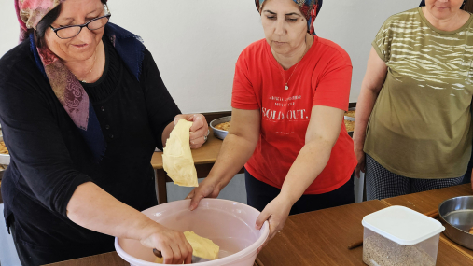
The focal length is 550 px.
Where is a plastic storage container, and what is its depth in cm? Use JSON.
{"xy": [400, 243], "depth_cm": 136.0}
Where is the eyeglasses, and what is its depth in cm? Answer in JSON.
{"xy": [78, 28], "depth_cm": 137.1}
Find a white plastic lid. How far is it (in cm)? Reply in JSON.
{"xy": [402, 225], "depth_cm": 143.0}
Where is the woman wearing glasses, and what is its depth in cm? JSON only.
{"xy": [80, 120], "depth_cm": 147.1}
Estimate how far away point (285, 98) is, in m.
1.82
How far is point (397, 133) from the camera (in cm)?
214.5
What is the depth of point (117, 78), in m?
1.57
